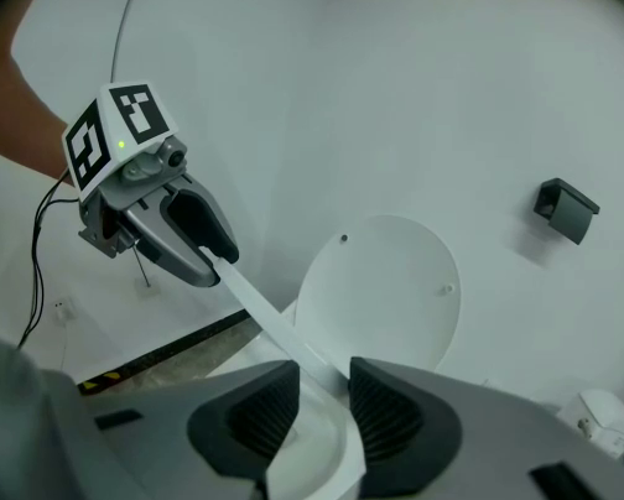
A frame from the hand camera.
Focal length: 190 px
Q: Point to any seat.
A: (255,306)
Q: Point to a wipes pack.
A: I don't see the wipes pack anywhere in the frame.
